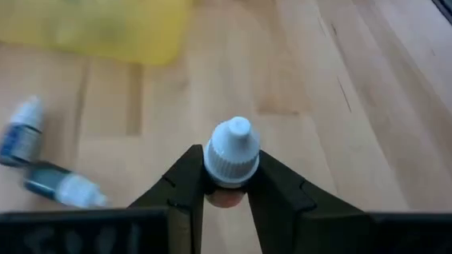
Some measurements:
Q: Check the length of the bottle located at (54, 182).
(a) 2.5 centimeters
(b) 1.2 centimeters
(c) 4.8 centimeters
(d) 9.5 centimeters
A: c
